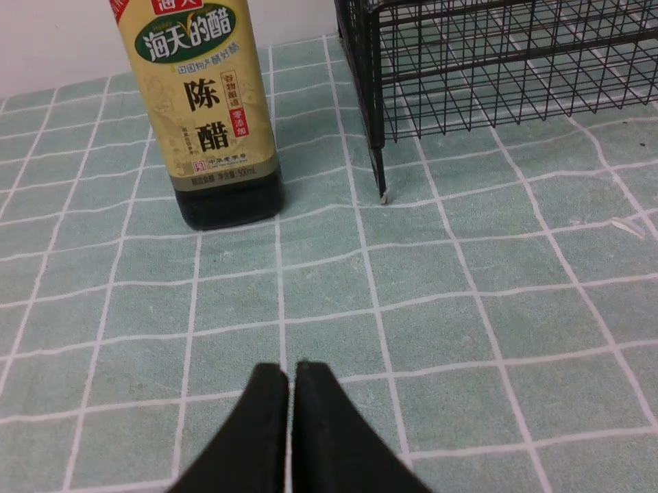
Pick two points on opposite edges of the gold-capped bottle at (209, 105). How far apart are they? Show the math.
Physical size ≈ 6.7 cm
Opposite edges: (150, 117), (265, 94)
Apparent size = √((265 − 150)² + (117 − 94)²) = 117 px
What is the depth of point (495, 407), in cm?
28.7
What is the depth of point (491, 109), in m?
0.46
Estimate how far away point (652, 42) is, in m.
0.50
